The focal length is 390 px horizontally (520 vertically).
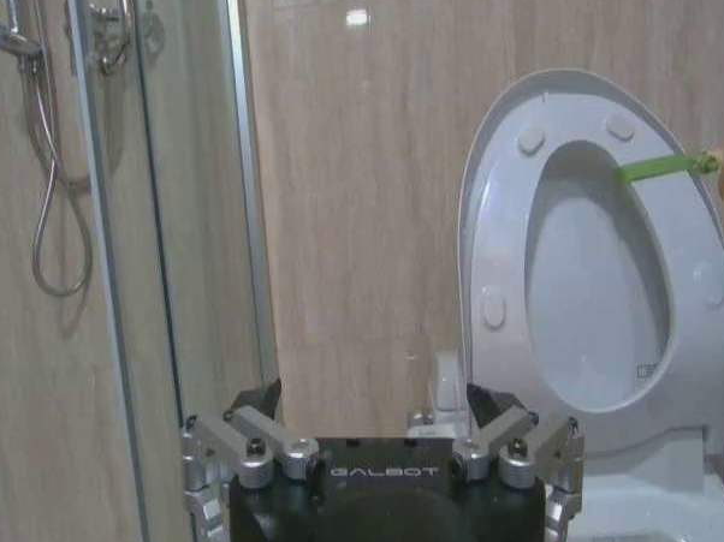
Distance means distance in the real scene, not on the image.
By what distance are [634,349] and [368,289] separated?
51.5 cm

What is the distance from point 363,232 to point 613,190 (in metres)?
0.493

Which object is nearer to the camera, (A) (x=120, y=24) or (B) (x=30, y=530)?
(A) (x=120, y=24)

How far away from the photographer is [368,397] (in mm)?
916

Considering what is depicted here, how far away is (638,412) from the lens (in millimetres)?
538

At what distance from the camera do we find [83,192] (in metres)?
0.938

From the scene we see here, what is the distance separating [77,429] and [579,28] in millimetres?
1423

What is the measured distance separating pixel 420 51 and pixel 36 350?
111.0 centimetres

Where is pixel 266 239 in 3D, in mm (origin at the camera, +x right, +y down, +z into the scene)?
(-228, -55, 921)

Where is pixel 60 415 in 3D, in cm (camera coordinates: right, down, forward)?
(-78.2, 28.0, 99.7)

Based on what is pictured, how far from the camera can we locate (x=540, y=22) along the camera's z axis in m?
0.872

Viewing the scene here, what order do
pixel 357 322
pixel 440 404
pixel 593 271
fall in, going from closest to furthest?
1. pixel 593 271
2. pixel 440 404
3. pixel 357 322

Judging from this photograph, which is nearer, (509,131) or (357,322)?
(509,131)

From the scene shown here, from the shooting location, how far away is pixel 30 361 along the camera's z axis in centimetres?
99.4

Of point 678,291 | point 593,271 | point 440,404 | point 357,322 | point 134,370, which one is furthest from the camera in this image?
point 357,322

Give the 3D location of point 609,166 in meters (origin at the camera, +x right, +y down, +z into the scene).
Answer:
(0.390, -0.124, 0.616)

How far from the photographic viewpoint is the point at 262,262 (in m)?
0.912

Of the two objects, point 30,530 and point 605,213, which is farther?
point 30,530

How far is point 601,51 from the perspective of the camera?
86.8cm

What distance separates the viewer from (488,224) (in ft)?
2.002

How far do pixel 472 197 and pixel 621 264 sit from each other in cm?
25.5

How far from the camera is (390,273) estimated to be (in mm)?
908

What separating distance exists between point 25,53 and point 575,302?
47.18 inches
